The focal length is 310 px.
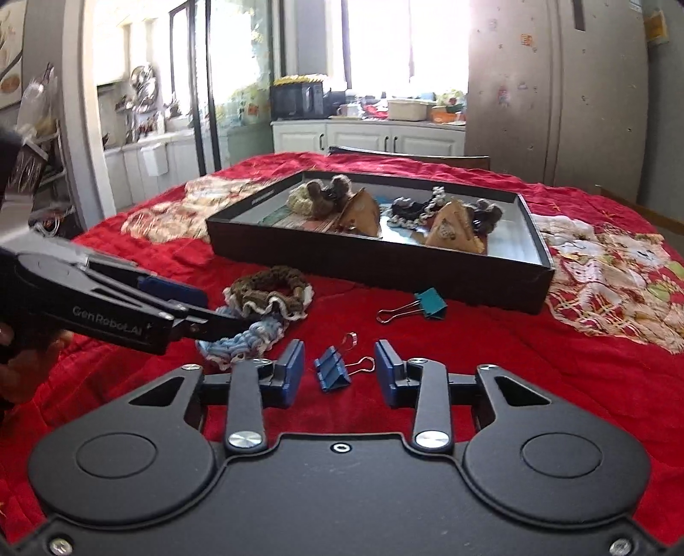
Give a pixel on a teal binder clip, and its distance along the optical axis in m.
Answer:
(430, 304), 0.224 m

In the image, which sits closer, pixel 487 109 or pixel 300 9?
pixel 487 109

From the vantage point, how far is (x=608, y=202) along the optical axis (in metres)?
0.47

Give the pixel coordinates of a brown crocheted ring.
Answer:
[269,291]

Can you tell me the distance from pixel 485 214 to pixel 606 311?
165 mm

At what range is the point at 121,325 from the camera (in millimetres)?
118

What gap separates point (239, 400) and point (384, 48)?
2.53 meters

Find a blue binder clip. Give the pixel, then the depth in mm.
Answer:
(334, 374), 169 mm

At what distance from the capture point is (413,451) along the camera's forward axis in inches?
2.02

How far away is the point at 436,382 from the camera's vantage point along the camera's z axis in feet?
0.27

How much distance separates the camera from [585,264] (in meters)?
0.27

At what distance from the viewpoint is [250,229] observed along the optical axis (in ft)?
0.93

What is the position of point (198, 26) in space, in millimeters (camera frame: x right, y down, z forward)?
(-874, -1497, 1392)

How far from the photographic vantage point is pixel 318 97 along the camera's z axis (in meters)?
1.89

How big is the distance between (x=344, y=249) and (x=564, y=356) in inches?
7.31

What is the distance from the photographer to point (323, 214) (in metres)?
0.38

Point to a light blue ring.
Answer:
[244,342]

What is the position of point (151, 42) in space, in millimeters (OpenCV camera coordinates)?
(-2362, -2834, 2705)

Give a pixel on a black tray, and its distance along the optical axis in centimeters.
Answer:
(385, 265), 24.7 centimeters

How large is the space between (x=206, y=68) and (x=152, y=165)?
1.38 meters

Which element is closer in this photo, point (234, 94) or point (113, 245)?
point (113, 245)

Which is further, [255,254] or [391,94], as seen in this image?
[391,94]
